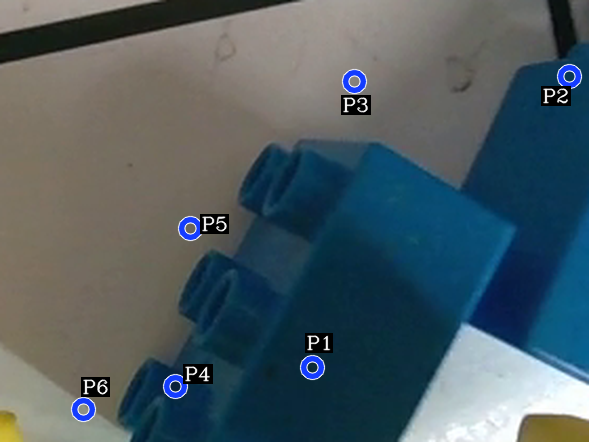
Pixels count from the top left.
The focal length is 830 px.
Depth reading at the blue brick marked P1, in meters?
0.089 m

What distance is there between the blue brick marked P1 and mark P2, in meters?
0.052 m

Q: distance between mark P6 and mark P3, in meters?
0.059 m

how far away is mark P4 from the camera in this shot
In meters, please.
0.103 m

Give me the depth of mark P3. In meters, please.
0.119 m

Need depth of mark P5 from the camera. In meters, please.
0.115 m

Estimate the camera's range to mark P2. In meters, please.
0.109 m

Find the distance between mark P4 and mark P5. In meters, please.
0.023 m

